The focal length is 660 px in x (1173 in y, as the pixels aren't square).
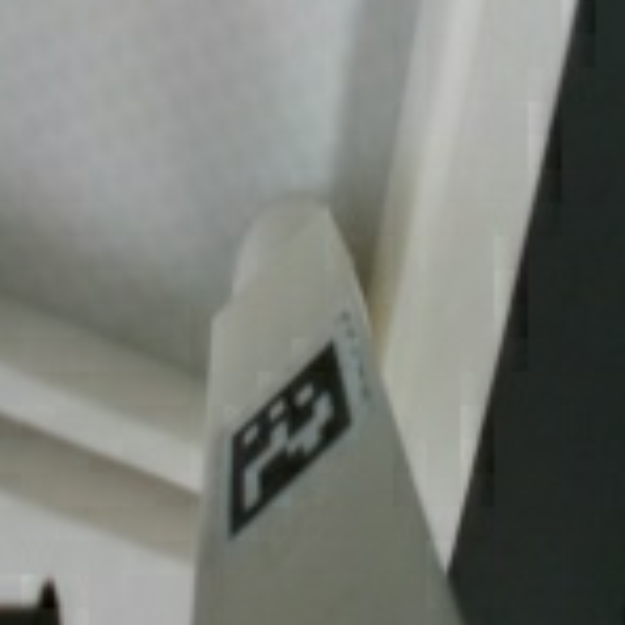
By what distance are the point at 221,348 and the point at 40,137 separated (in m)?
0.065

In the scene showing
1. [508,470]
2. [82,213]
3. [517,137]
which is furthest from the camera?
[508,470]

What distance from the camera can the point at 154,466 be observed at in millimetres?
160

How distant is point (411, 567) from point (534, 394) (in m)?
0.136

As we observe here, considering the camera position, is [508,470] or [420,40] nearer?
[420,40]

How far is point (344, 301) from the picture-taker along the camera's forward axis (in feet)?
0.399

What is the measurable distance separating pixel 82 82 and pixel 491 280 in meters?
0.105

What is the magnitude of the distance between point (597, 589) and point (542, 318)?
0.056 metres

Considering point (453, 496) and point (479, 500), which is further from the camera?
point (479, 500)

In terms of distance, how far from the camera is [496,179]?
0.506 ft

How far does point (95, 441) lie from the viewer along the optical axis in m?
0.156

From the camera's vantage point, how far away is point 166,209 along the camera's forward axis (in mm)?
175

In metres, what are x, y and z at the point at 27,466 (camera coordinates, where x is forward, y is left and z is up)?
(0.160, 0.069, -0.021)

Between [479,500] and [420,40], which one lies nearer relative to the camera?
[420,40]

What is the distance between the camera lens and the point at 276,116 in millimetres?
174

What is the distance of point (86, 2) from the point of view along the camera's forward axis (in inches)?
6.46

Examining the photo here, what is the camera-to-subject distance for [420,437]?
16.4cm

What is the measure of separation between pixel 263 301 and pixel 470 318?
51mm

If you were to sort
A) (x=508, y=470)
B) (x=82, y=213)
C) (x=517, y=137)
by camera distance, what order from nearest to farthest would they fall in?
(x=517, y=137) → (x=82, y=213) → (x=508, y=470)

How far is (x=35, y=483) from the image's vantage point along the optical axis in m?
0.159

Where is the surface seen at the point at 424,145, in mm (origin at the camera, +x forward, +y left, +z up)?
(153, -26, 21)

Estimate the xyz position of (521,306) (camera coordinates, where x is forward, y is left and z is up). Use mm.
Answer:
(191, -59, 1)
